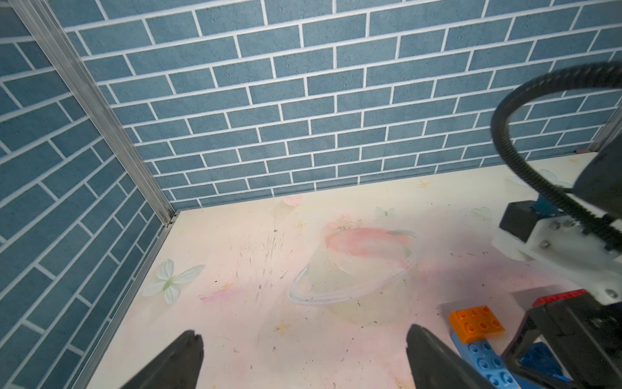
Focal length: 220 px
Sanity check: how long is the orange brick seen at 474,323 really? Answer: roughly 5.2 cm
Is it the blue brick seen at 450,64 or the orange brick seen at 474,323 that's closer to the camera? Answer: the orange brick
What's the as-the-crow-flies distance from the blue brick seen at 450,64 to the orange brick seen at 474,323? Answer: roughly 44.8 cm
